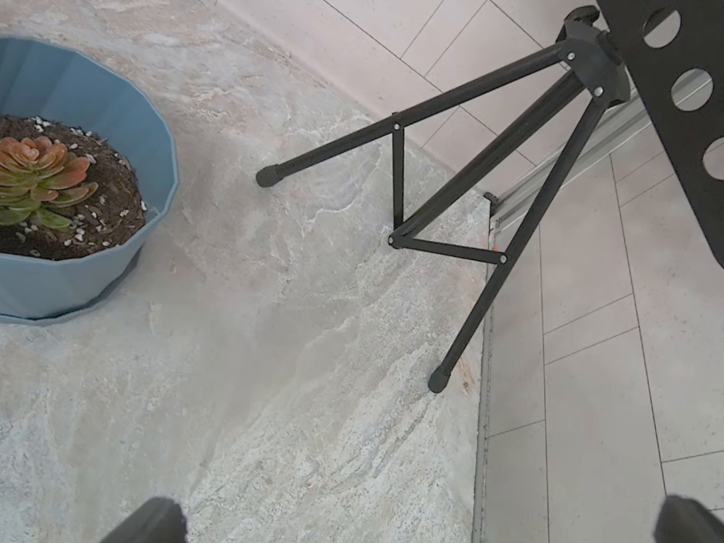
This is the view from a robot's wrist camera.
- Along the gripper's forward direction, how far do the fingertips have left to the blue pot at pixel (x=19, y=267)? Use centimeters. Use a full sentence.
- Projected onto the approach axis, the distance from the fingertips to the blue pot at pixel (x=19, y=267) comes to 15 cm.
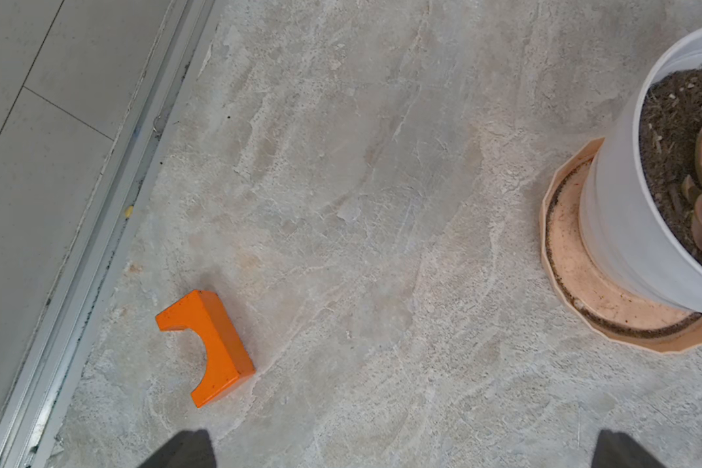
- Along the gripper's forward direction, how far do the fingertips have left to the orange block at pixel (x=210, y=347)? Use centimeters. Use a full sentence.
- Projected onto the approach axis, the distance from the fingertips to the orange block at pixel (x=210, y=347) comes to 13 cm.
